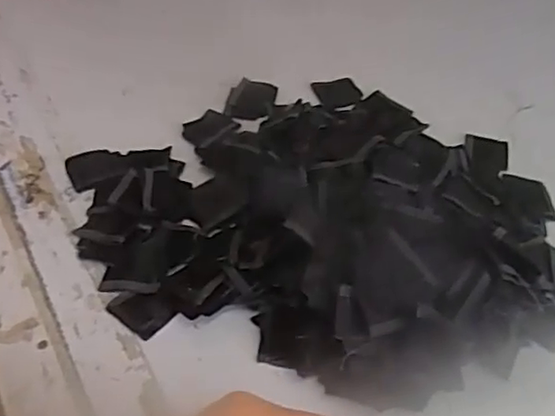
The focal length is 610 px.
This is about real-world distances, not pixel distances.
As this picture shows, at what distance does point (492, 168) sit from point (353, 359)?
1.005 ft

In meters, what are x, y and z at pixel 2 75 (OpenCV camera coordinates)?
(-0.320, -0.156, 0.731)

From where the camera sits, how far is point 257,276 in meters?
0.491

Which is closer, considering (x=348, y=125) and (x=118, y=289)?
(x=118, y=289)

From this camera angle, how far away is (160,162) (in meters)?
0.622

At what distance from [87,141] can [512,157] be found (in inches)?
17.84

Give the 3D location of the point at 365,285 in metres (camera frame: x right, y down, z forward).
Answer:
(0.063, 0.056, 0.437)

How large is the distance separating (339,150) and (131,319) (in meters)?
0.250

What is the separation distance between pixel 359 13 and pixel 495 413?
687 millimetres

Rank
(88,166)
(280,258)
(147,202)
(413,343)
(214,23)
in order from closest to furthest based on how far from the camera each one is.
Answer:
1. (413,343)
2. (280,258)
3. (147,202)
4. (88,166)
5. (214,23)

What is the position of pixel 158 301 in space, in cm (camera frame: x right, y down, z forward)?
(-9.6, 7.5, 50.3)

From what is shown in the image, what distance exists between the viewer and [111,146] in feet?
2.107

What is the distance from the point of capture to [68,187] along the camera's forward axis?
0.603 m

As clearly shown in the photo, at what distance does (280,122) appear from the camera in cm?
63.4

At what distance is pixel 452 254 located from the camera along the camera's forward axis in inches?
18.46

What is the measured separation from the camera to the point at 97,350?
48.4 cm

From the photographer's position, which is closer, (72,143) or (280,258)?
(280,258)

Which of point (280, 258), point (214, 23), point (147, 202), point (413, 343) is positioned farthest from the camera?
point (214, 23)

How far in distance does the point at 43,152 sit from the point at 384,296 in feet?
1.299

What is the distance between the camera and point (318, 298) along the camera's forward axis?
448mm

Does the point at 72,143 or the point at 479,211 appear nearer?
the point at 479,211

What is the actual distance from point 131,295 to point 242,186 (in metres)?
0.139

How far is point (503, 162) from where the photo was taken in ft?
2.109
